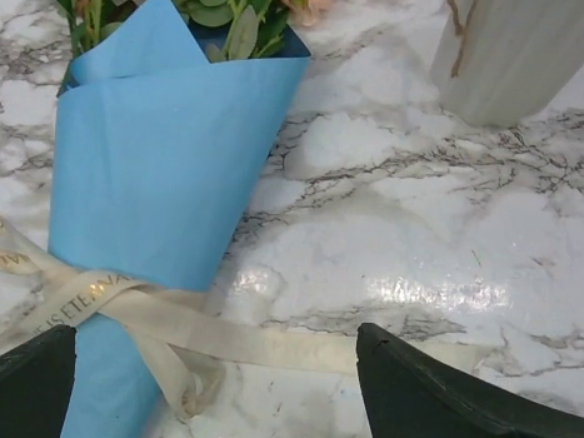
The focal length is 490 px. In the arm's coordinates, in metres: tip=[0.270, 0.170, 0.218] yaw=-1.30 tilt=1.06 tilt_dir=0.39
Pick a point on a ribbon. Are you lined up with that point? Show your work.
Ribbon: at (184, 343)
Where the gripper would land if lowered straight down: (286, 350)
Offset right in the image ≈ -0.060 m
Offset up in the image ≈ 0.004 m
Image right, in the arm's axes = (cos(yaw), sin(yaw)) = (cos(-1.30), sin(-1.30)) = (0.267, -0.964)
Image up, in the arm's axes = (-sin(yaw), cos(yaw)) = (0.964, 0.267)
Move = offset right * image right + offset up * image up = -0.060 * (0.267, -0.964) + 0.004 * (0.964, 0.267) = (-0.012, 0.059) m
Target = tip + move = (0.270, 0.170) + (-0.012, 0.059) = (0.258, 0.229) m
Distance to move = sqrt((-0.012)^2 + 0.059^2) = 0.060 m
Lined up (within 0.02 m)? 0.060 >= 0.02, so no
